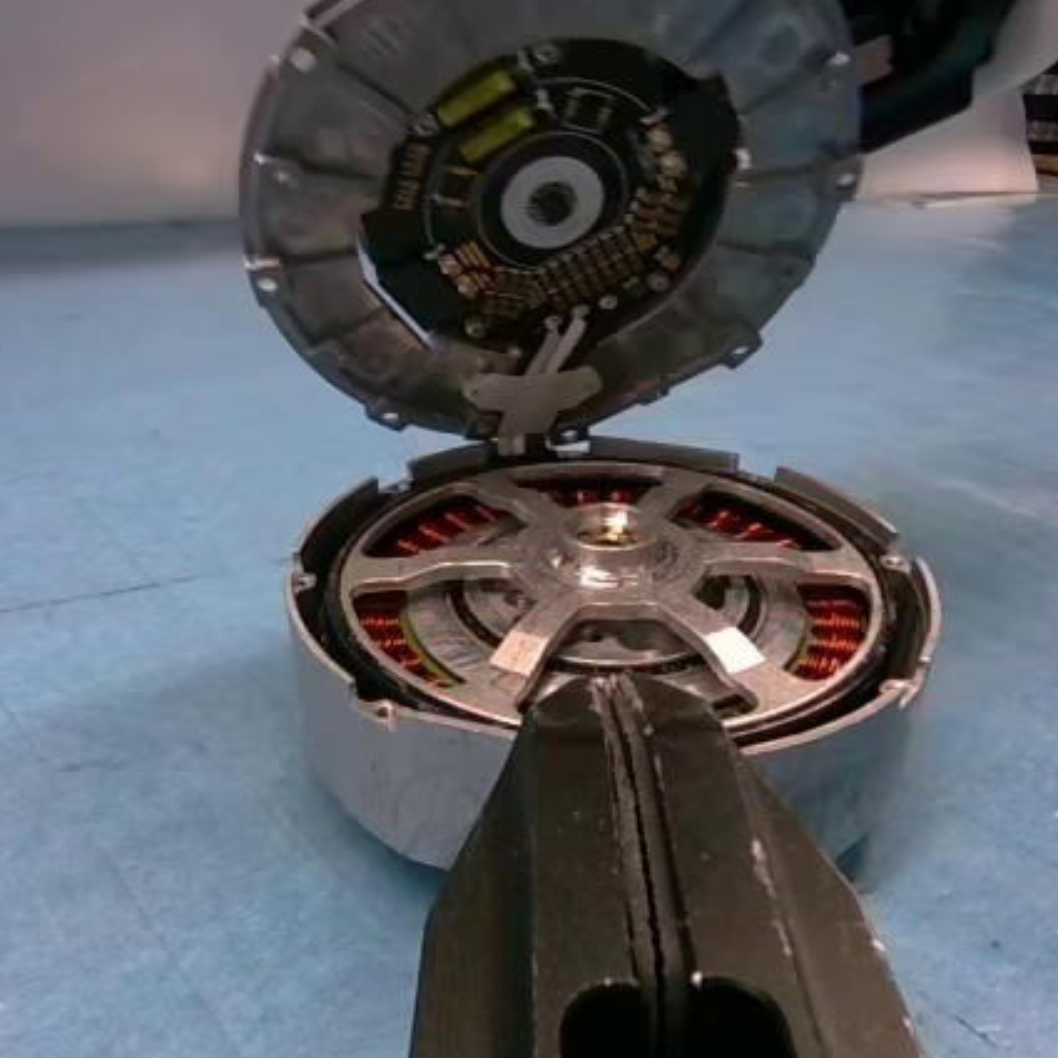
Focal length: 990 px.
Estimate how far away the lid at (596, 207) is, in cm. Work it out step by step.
Real size ~ 7.7 cm
Edges: (242, 207), (835, 207)
Size in the image = 835 - 242 = 593 px
Distance = focal length * real size / size in the image = 990 * 7.7 / 593 = 12.9 cm
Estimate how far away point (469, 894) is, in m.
0.072
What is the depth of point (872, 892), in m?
0.129
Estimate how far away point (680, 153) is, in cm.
12.7
